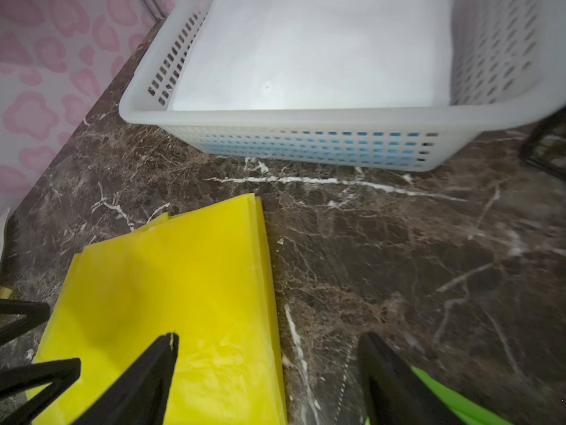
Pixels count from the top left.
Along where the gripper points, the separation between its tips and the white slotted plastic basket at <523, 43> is 0.106 meters.
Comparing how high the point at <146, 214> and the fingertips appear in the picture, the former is higher.
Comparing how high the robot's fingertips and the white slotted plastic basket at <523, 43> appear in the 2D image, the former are lower.
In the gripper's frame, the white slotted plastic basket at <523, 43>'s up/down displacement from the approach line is 0.109 meters up.
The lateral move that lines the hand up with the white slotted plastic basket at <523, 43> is 0.153 meters to the right.
